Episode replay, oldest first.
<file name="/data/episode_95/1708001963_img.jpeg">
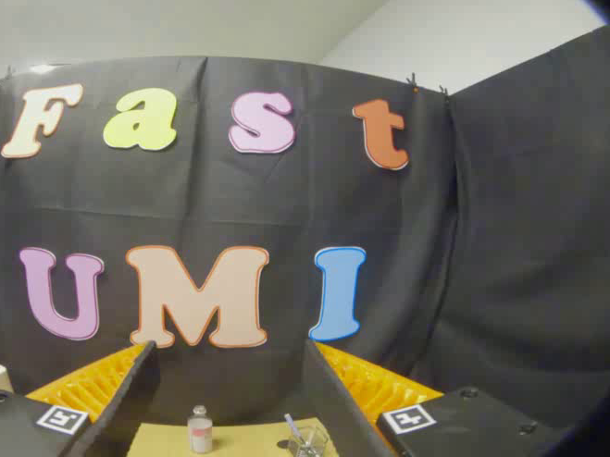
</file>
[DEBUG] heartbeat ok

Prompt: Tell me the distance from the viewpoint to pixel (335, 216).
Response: 845 mm.

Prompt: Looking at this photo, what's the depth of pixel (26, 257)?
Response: 559 mm.

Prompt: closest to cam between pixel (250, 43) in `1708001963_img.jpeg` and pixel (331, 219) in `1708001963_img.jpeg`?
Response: Pixel (331, 219) in `1708001963_img.jpeg`.

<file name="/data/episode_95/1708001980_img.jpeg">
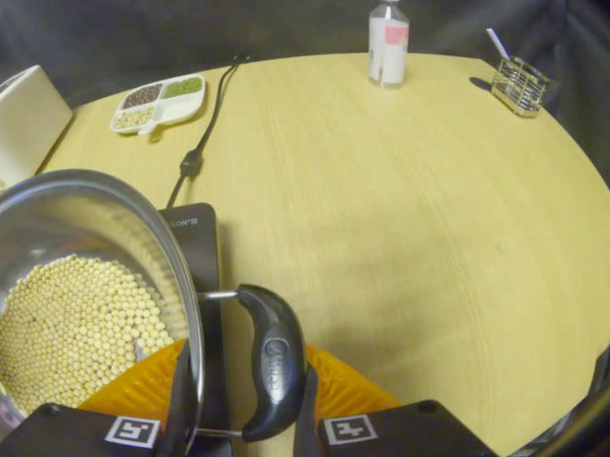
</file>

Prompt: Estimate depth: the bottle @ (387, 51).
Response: 378 mm.

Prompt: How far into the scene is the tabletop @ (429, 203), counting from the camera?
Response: 315 mm.

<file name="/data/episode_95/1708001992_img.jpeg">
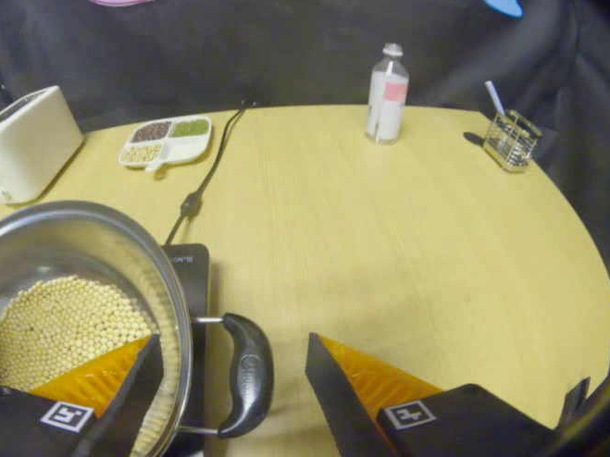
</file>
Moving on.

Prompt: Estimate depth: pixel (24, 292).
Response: 185 mm.

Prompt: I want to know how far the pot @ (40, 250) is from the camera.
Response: 190 mm.

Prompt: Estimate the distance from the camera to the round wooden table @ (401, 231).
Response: 377 mm.

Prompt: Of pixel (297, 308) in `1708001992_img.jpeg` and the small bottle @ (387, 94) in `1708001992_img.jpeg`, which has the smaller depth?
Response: Pixel (297, 308) in `1708001992_img.jpeg`.

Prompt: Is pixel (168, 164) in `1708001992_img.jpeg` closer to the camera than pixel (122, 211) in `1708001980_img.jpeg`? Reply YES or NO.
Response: NO.

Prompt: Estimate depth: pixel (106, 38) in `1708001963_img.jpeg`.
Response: 1592 mm.

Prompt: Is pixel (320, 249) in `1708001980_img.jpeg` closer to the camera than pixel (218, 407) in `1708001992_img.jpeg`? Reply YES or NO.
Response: NO.

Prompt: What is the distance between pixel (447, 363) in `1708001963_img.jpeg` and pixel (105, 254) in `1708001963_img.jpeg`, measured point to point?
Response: 1111 mm.

